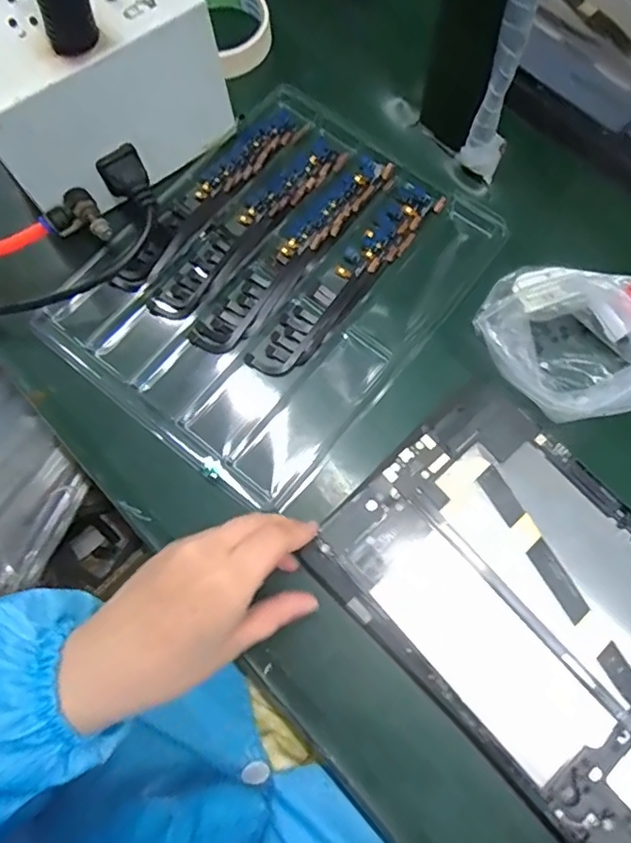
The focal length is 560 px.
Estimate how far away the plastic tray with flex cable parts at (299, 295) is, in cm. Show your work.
Opposite edges: (390, 153), (145, 429)
True size ≈ 25.9 cm
Size in pixels = sqrt((390 - 145)^2 + (429 - 153)^2) = 369 px
Depth = focal length * true size / size in pixels = 560 * 25.9 / 369 = 39.3 cm
